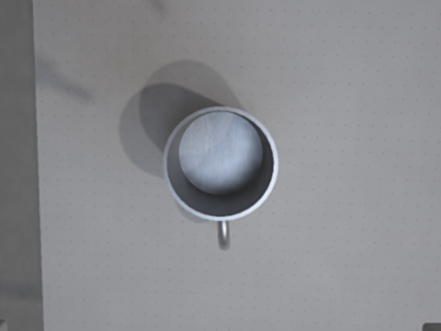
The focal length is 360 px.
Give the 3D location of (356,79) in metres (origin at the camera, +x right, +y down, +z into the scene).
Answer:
(0.130, -0.082, 0.345)

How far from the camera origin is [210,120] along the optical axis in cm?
34.7

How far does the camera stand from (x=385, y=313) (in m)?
0.378

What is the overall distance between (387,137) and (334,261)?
5.29 inches

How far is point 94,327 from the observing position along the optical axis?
382mm

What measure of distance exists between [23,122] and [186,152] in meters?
0.902

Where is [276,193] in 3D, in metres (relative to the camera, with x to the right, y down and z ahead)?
(0.056, 0.028, 0.361)

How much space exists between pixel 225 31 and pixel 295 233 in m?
0.210

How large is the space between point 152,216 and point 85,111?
0.125 meters

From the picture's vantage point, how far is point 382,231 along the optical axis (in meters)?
0.366

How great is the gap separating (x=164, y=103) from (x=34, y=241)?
96.8 cm

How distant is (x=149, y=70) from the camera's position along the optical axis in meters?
0.345

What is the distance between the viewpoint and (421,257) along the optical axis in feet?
1.212

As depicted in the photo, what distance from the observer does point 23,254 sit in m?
1.108

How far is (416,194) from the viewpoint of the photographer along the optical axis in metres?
0.360

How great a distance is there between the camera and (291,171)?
1.173ft

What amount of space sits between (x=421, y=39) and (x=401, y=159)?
0.113 metres

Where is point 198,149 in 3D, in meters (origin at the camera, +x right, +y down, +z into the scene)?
(-0.021, -0.016, 0.351)
